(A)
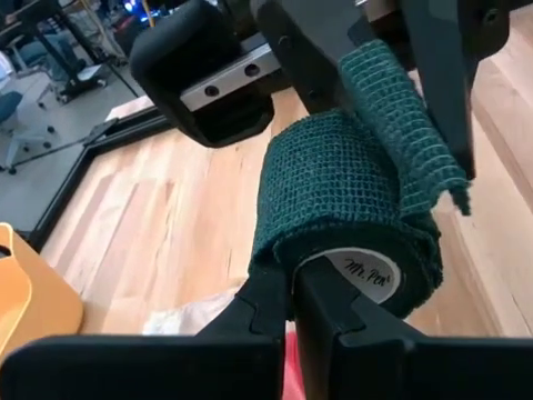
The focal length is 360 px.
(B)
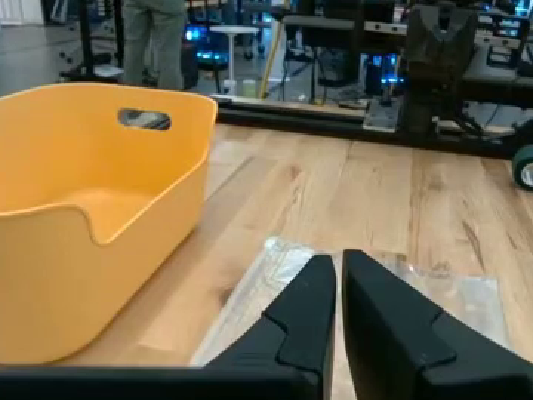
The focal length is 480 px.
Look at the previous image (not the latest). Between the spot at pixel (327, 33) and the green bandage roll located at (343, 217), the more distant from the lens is the spot at pixel (327, 33).
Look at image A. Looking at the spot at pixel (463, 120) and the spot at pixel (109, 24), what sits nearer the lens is the spot at pixel (463, 120).
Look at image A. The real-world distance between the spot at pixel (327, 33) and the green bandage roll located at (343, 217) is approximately 0.06 m.
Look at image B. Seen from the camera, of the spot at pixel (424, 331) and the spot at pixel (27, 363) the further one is the spot at pixel (27, 363).
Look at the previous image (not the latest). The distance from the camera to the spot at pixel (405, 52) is 0.14 m.
